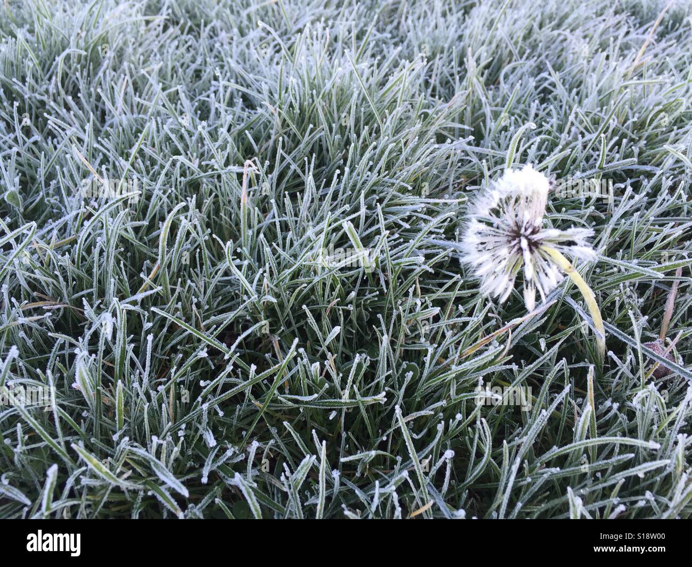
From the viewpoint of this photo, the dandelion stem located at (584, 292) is 22.4 centimeters away.
